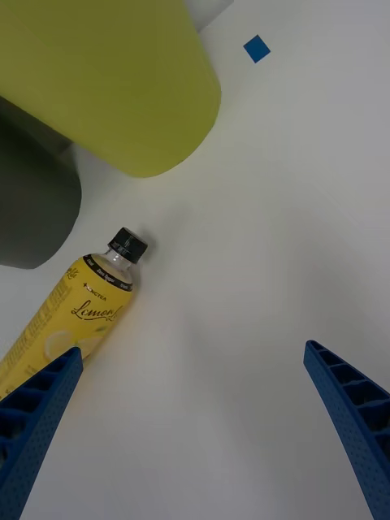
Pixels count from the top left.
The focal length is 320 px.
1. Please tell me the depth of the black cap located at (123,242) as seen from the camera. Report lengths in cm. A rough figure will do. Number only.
29
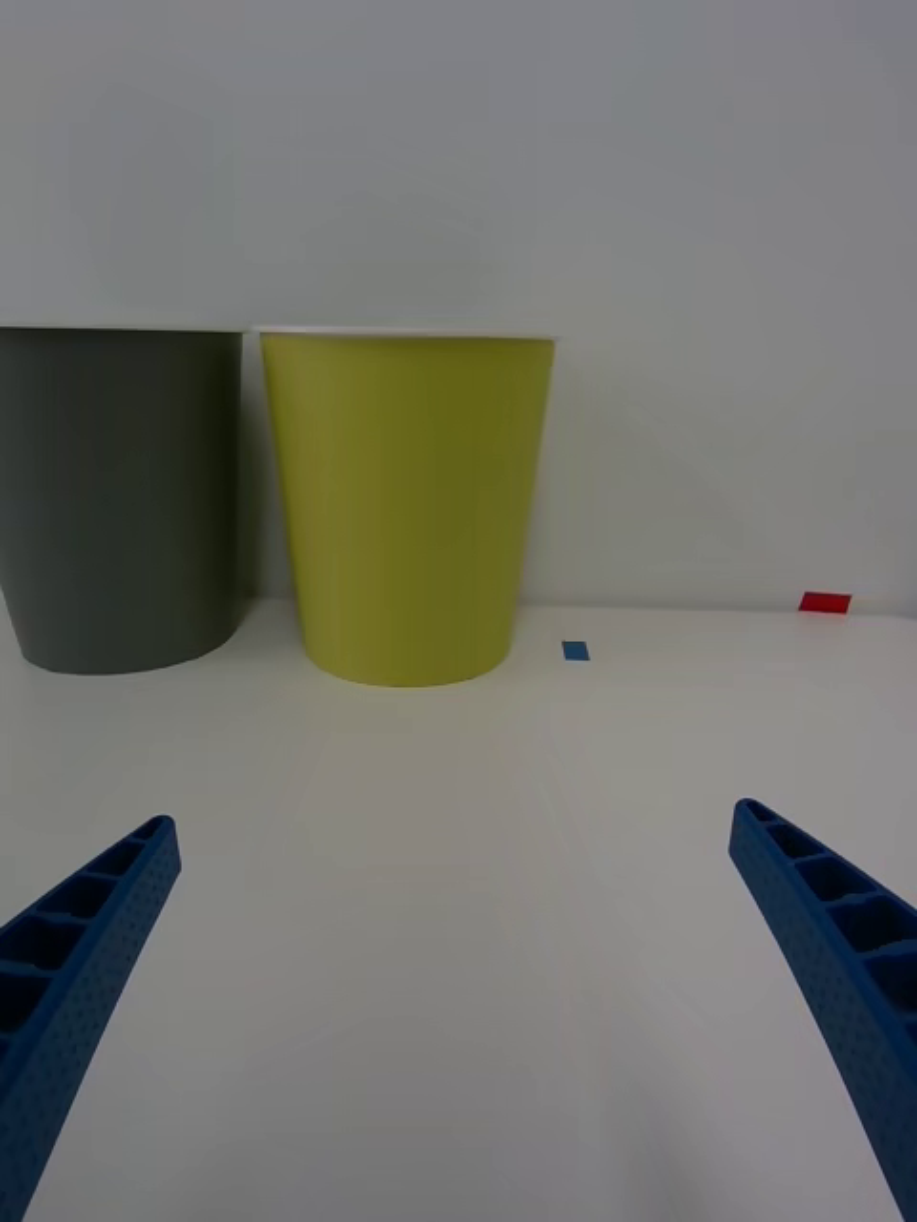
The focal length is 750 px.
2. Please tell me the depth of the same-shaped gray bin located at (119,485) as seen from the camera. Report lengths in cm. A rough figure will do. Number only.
47
